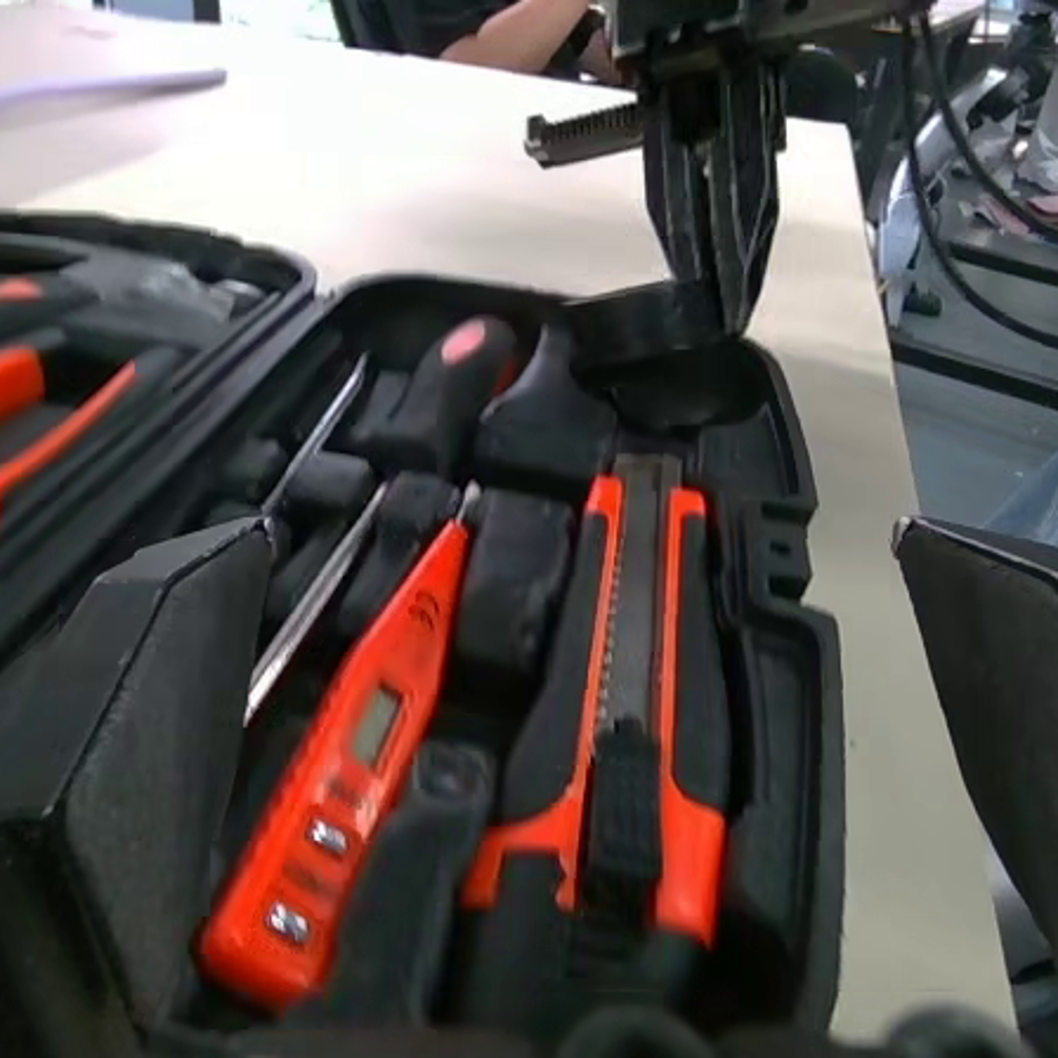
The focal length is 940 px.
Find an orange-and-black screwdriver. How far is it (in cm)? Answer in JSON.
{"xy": [593, 879], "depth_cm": 14.1}
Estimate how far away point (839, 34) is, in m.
0.245
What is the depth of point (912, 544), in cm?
9.9
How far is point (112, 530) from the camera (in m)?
0.181
